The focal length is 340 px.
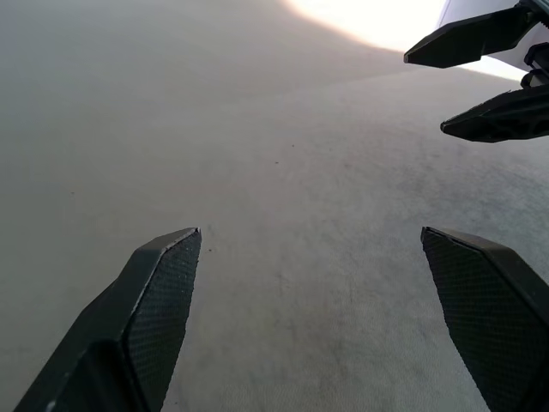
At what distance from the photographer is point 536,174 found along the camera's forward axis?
0.877ft

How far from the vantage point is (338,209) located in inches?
7.81

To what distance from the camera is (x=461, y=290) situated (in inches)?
3.26

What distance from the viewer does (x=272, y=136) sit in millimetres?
250

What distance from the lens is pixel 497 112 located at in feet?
0.542

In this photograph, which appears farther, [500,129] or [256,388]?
[500,129]

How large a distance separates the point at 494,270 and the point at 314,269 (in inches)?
3.85

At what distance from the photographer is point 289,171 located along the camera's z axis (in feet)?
0.720

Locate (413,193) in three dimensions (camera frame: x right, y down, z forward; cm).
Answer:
(9.1, -0.9, 22.2)

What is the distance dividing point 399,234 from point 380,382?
86mm

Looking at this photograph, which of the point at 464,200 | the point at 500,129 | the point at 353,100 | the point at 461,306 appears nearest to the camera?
the point at 461,306

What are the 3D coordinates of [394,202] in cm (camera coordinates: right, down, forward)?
(7.4, -0.2, 21.1)

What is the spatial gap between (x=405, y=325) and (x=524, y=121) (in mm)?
117

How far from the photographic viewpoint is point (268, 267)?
0.159 metres

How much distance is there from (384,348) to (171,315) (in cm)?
9.6

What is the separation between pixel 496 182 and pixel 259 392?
229 mm

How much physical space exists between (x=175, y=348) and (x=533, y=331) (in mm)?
73

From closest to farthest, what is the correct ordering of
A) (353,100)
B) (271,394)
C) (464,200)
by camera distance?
(271,394) → (464,200) → (353,100)

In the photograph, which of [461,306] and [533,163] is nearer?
[461,306]

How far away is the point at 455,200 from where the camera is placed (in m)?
0.223

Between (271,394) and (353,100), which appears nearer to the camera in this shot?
(271,394)

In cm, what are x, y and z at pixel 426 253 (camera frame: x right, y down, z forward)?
(4.6, 1.4, 10.3)

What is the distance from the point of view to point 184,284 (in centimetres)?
8.7
